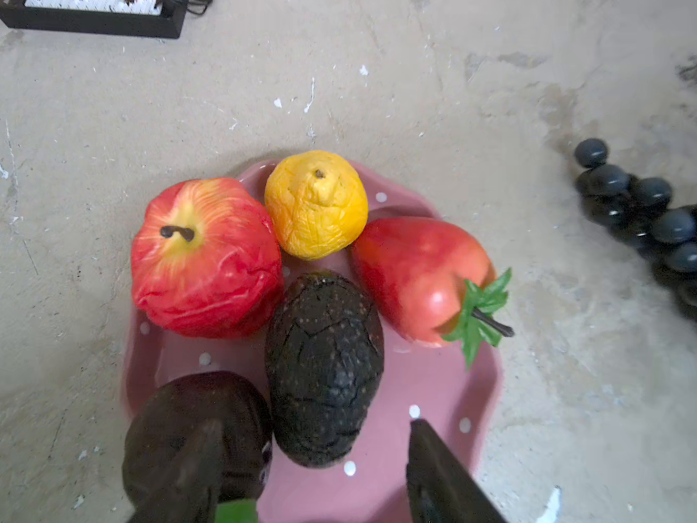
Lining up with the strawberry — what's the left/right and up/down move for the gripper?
It needs 4.8 centimetres right and 0.1 centimetres up.
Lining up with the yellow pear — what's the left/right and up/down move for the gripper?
It needs 0.2 centimetres right and 2.5 centimetres up.
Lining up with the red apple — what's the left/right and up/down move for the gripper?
It needs 4.4 centimetres left and 1.8 centimetres up.
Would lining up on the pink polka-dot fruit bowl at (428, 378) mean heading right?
yep
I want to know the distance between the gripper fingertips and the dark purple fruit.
About 6.9 centimetres.
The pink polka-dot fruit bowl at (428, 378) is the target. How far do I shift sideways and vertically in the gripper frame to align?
It's 6.2 centimetres right and 6.2 centimetres down.
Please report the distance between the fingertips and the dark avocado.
I estimate 4.7 centimetres.
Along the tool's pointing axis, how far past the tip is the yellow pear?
I'd say 9.8 centimetres.
